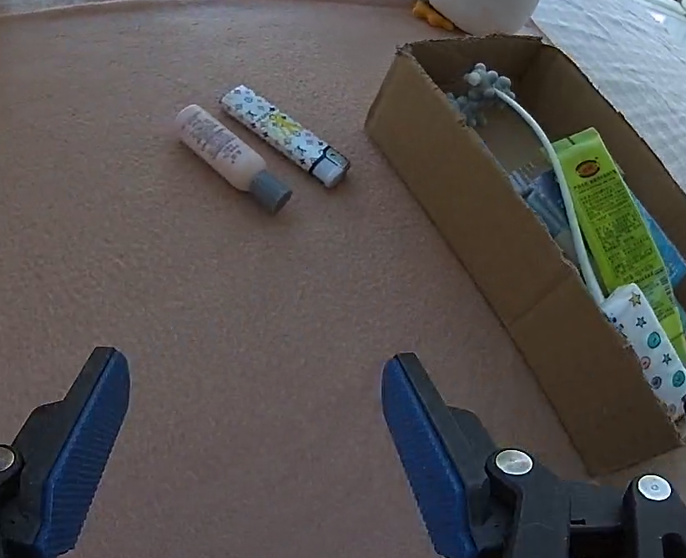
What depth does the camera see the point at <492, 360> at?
0.259 metres
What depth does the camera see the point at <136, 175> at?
0.240 metres
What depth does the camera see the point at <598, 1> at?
0.745 metres
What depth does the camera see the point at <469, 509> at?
0.076 metres
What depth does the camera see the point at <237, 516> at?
0.180 metres
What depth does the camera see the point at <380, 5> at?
0.415 metres
